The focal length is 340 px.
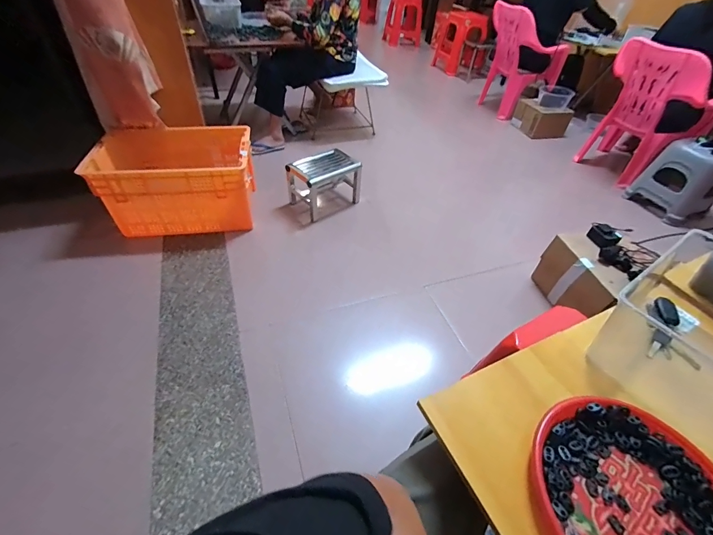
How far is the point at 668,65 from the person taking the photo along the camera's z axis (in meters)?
1.63

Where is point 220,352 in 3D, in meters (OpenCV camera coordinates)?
(-0.431, 0.270, 1.073)

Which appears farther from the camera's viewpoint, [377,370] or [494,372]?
[377,370]

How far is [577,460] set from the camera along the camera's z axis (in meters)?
0.44

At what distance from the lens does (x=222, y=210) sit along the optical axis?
142.6 cm

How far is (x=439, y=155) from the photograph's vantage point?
2.35 metres

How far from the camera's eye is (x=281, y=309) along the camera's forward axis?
1.23m

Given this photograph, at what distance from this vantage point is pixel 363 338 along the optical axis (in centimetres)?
131.1

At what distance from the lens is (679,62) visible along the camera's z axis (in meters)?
1.58

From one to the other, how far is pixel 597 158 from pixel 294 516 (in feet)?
9.10

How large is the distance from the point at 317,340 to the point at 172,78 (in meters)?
1.26

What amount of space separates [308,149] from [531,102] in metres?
1.64

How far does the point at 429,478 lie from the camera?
48.7 centimetres

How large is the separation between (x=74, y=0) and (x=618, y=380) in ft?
6.03

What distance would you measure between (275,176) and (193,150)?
570mm

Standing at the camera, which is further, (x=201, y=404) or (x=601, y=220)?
(x=601, y=220)

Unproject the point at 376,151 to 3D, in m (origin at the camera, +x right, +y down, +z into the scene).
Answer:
(0.131, -0.773, 2.251)

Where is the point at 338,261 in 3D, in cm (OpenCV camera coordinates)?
(-7.5, -2.5, 144.6)

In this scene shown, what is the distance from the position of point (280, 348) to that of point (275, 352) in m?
0.02

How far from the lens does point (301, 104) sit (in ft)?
8.09

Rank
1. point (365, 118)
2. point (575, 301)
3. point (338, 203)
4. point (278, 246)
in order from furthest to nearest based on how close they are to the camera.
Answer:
point (365, 118) > point (338, 203) > point (278, 246) > point (575, 301)

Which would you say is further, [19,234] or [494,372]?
[19,234]

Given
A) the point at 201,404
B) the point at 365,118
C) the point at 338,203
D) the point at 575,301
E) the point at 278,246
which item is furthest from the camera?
the point at 365,118
